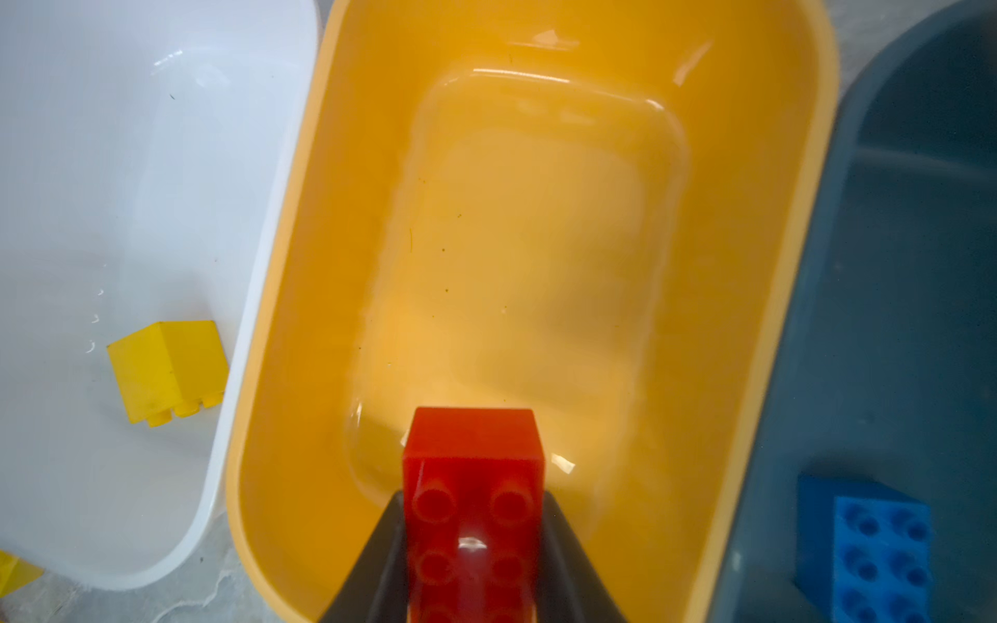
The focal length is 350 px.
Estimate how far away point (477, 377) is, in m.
0.177
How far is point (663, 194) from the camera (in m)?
0.164
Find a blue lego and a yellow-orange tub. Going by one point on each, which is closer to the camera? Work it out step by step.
Blue lego: at (863, 528), depth ≈ 13.7 cm
Yellow-orange tub: at (541, 232), depth ≈ 17.4 cm
Compare the depths: 13.7 < 17.4
Closer to the camera: blue lego
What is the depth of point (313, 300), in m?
0.142
